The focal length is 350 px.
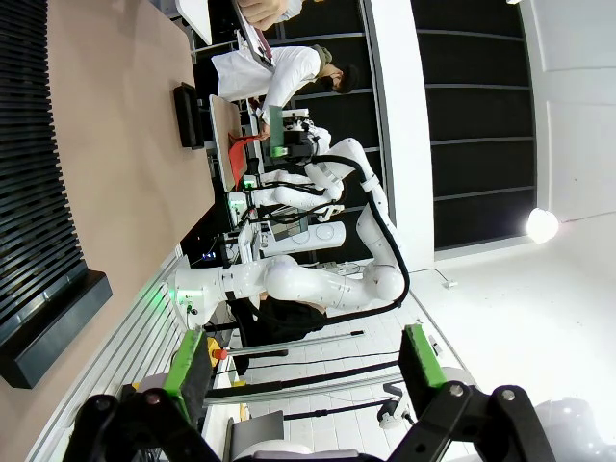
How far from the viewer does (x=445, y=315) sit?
13.830ft

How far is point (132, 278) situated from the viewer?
505 millimetres

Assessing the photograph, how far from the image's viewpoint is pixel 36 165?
268 millimetres

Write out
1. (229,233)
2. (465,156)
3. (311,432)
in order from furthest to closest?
(465,156) → (311,432) → (229,233)

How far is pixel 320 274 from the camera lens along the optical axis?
104.5 cm

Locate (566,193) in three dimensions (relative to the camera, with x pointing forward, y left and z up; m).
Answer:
(4.650, -4.303, 0.703)

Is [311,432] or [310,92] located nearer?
[311,432]

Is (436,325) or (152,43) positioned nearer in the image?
(152,43)

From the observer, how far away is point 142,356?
751mm

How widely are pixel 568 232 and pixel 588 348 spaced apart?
2.62 metres

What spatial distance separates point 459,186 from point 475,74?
74.09 inches

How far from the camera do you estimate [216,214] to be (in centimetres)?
208.7

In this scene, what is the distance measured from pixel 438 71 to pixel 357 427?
4.91m

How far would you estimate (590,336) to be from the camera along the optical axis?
9.903 ft

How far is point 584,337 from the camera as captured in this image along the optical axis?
3.05m

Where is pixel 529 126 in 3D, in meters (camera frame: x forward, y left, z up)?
(5.059, -3.909, 1.929)

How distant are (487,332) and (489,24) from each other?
4.76m
